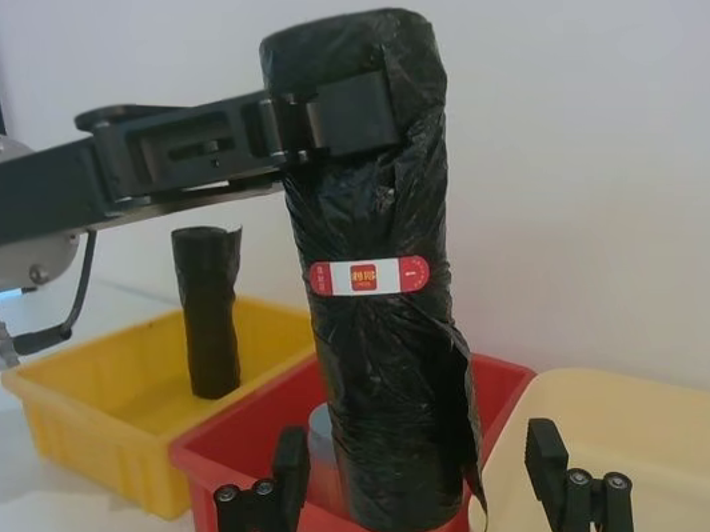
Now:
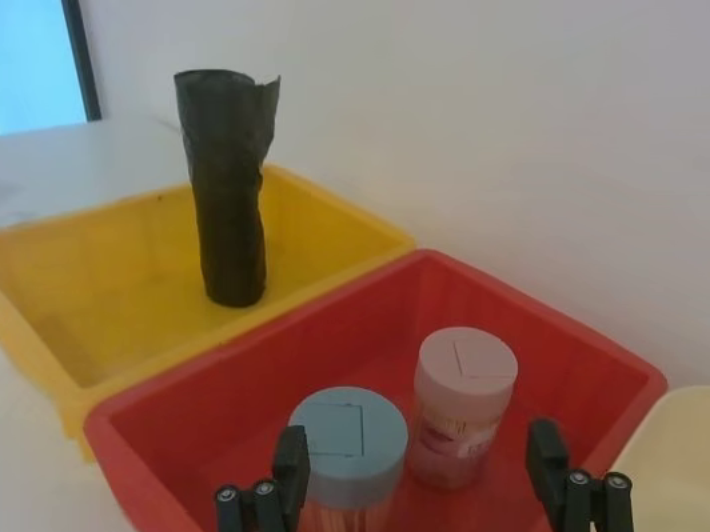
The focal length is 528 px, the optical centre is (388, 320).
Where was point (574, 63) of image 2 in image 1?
hidden
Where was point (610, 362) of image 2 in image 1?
[495, 366]
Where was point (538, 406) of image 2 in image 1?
hidden
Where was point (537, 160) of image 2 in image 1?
hidden
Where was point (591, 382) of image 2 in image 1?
[488, 384]
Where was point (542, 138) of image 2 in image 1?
hidden
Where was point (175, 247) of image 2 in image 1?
[163, 362]
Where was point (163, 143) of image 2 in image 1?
[112, 296]
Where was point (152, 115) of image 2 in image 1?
[93, 277]
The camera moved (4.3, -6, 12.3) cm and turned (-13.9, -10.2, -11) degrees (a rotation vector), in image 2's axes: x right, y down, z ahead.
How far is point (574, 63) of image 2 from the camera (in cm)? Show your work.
Match in image 1: hidden, so can't triangulate
Depth ~ 28.9 cm
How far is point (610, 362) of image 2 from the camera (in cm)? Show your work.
Match in image 1: (495, 366)
Lens distortion: small
Without the rotation = (495, 366) rotated by (13.9, 10.2, 11) degrees = (599, 267)
Disparity in y = 267 - 362 = -95 px
Pixels from centre = 267 - 320 = -53 px
Depth = (focal length * move down - pixels from centre * move ahead) / disparity = (528 * (-6) - (-53) * 12.3) / (-95) = (-3168 - (-651.9)) / (-95) = -2516.1 / (-95) = 26.5 cm
